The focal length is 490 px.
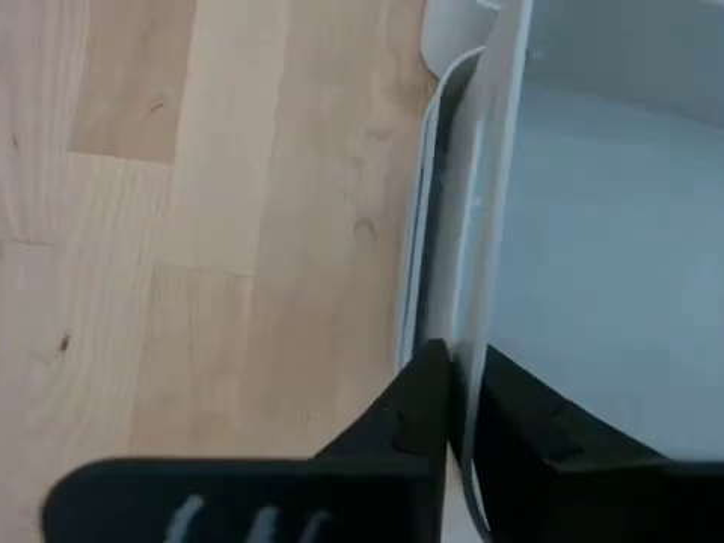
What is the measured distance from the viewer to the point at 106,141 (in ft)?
0.80

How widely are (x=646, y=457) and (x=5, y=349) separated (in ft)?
0.86

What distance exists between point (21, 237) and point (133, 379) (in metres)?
0.08

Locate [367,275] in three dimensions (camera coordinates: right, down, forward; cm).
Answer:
(0.3, 0.2, 24.7)

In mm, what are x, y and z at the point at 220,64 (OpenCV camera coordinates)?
(-70, -103, 251)

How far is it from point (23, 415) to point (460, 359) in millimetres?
224

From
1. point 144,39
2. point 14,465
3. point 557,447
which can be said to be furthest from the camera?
point 144,39

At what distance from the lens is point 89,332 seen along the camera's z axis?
23.6 cm

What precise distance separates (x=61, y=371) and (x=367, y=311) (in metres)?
0.14

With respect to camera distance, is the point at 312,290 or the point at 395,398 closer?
the point at 395,398

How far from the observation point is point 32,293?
9.27 inches

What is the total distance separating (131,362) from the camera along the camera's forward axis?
9.28 inches

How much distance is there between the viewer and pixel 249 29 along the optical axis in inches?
9.99

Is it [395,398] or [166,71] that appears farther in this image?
[166,71]

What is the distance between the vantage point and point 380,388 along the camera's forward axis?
0.795ft

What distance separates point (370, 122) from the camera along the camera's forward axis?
10.00 inches

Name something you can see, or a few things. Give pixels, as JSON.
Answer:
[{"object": "thin clear basket wall", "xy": [483, 227]}]

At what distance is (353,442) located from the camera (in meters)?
0.06
